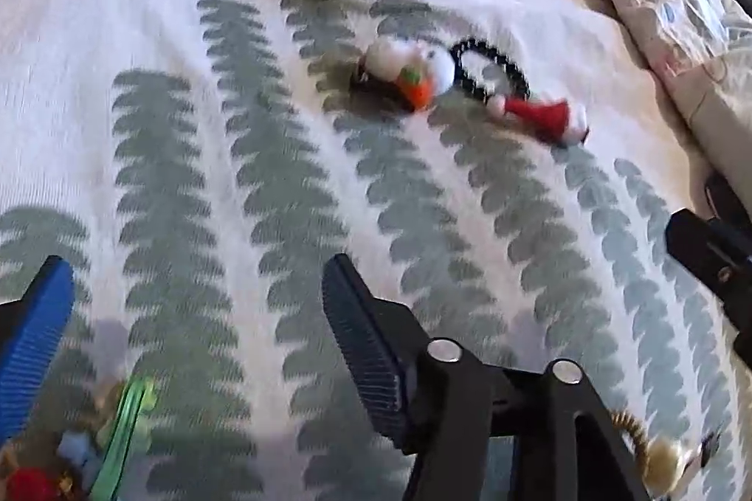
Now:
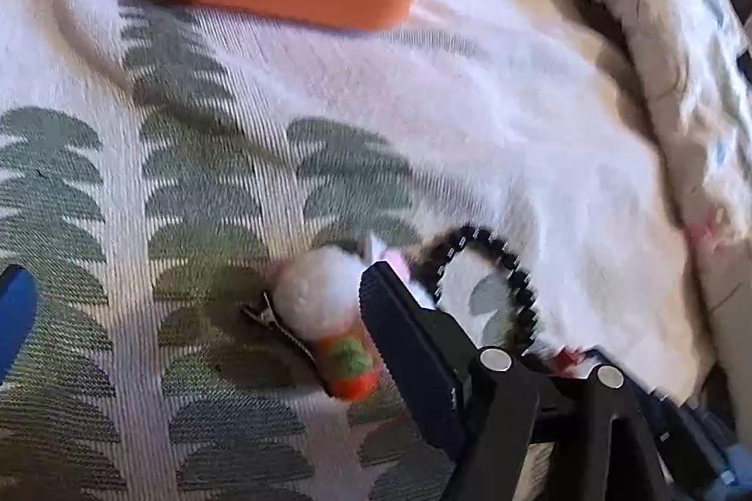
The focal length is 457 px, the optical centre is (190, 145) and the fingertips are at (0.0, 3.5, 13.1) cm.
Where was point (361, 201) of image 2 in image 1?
[407, 27]
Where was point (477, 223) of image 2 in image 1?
[476, 37]
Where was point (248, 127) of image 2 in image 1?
out of view
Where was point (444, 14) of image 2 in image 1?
out of view
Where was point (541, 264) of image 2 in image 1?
[527, 66]
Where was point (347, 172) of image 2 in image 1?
[396, 10]
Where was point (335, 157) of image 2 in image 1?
[388, 3]
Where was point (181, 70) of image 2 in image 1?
out of view
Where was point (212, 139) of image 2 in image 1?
[322, 3]
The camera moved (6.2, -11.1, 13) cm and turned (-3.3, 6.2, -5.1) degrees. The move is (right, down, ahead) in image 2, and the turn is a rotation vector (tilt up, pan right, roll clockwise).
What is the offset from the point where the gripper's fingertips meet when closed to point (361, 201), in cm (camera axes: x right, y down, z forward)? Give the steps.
Match in image 1: (407, 27)
Lens distortion: too large to triangulate
Depth by eye: about 17.2 cm
Right of the camera: about 6.8 cm
Down from the camera: about 2.2 cm
Offset = (right, down, depth) - fingertips = (6.8, 2.2, 17.2) - (0.0, 3.5, 13.1) = (6.8, -1.3, 4.1) cm
Is that point where the fingertips would close? no
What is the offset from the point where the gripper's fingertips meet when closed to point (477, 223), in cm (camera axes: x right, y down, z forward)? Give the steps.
Match in image 1: (476, 37)
Lens distortion: too large to triangulate
Depth by eye: about 16.6 cm
Right of the camera: about 12.3 cm
Down from the camera: about 3.4 cm
Offset = (right, down, depth) - fingertips = (12.3, 3.4, 16.6) - (0.0, 3.5, 13.1) = (12.3, -0.1, 3.5) cm
Is that point where the fingertips would close? no
